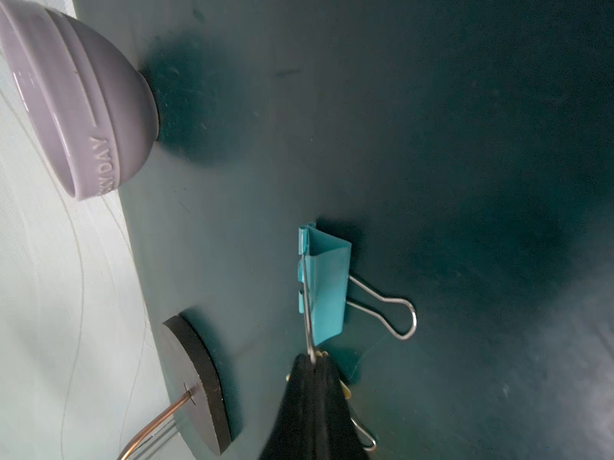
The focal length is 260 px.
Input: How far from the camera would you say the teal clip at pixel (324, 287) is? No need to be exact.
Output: Approximately 12 cm
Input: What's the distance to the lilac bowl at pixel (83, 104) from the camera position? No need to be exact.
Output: Approximately 15 cm
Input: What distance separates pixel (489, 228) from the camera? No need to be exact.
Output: Approximately 8 cm
